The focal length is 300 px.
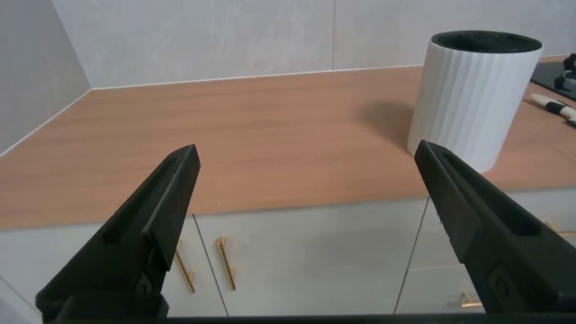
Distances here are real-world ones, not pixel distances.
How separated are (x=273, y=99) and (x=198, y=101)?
0.206 meters

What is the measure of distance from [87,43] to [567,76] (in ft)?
4.475

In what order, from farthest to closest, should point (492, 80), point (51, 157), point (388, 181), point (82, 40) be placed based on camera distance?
point (82, 40), point (51, 157), point (388, 181), point (492, 80)

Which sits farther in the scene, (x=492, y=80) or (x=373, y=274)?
(x=373, y=274)

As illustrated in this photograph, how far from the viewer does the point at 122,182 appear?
518mm

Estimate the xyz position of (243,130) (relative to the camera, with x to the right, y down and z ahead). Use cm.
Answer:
(-9.6, -7.7, 64.8)

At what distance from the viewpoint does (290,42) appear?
0.901m

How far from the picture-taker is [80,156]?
59.6cm

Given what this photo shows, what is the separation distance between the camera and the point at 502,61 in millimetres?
389

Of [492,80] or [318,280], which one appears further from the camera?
[318,280]

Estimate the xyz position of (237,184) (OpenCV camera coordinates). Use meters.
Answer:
(-0.083, 0.032, 0.493)

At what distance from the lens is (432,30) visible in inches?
36.01

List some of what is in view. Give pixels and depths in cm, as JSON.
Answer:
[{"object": "counter", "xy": [243, 135], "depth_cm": 63.2}, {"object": "holder", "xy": [475, 94], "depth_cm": 41.9}]

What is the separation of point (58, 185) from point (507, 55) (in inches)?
29.01

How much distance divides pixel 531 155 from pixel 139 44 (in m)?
1.009

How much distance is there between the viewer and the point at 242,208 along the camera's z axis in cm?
45.9

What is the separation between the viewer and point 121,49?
0.868 m

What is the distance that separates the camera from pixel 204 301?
64.6 centimetres
